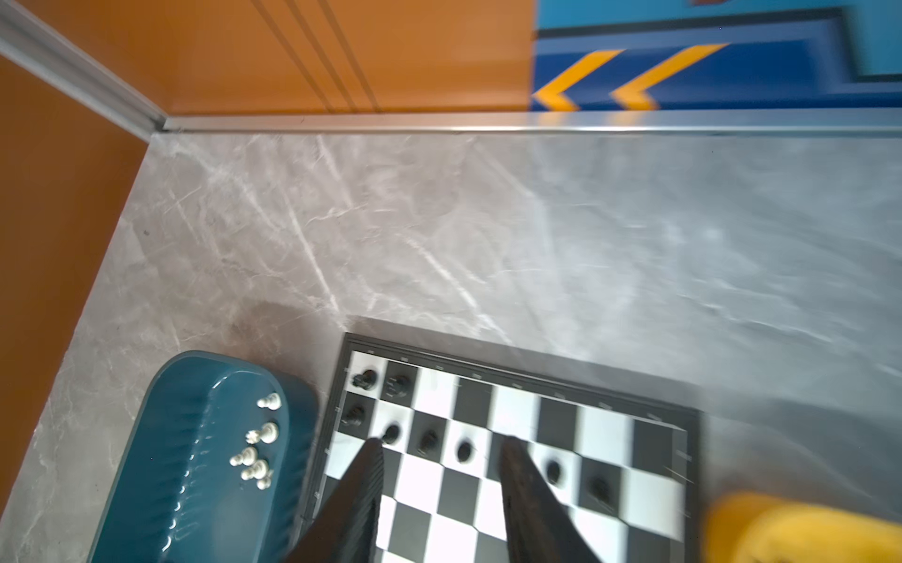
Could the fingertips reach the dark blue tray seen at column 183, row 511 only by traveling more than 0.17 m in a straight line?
yes

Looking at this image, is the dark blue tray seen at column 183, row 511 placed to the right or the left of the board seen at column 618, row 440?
left

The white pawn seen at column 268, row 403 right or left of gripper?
left

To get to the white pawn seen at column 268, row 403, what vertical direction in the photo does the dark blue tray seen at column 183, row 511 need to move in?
up

